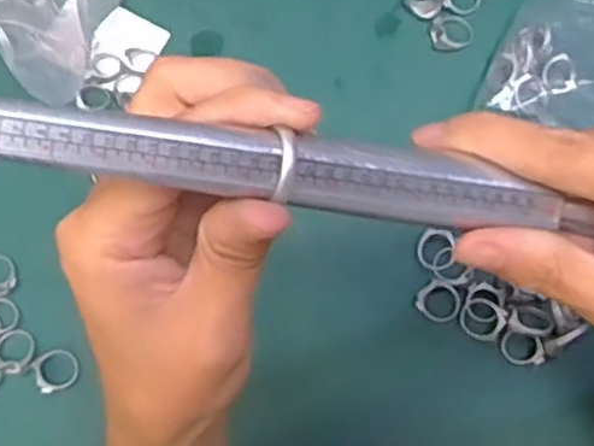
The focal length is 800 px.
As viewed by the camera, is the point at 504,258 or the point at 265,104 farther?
the point at 504,258

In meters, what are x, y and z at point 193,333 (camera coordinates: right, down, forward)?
(-0.028, 0.030, 0.216)

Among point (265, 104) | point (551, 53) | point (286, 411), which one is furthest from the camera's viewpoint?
point (551, 53)

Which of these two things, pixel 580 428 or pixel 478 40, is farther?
pixel 478 40

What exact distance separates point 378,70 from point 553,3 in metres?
0.121

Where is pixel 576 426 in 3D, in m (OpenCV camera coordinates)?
(0.155, 0.113, 0.455)

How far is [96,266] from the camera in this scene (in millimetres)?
213

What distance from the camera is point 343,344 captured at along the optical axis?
0.456 meters

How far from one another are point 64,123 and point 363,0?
395 millimetres

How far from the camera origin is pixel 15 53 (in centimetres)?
52.4

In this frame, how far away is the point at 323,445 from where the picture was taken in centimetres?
45.8

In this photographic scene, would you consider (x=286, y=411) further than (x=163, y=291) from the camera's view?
Yes

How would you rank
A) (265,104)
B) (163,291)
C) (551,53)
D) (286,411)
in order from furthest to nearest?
(551,53), (286,411), (163,291), (265,104)

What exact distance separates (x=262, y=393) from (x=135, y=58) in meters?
0.232

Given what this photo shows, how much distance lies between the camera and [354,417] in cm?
45.9

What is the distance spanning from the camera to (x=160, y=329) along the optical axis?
0.217 meters

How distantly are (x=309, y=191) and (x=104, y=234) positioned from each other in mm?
56

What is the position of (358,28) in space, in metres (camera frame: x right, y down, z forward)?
(0.041, -0.129, 0.536)

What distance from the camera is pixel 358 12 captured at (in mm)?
539

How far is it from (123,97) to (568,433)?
33.3 cm

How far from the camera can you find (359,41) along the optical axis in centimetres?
53.4

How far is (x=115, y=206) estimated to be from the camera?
211 mm
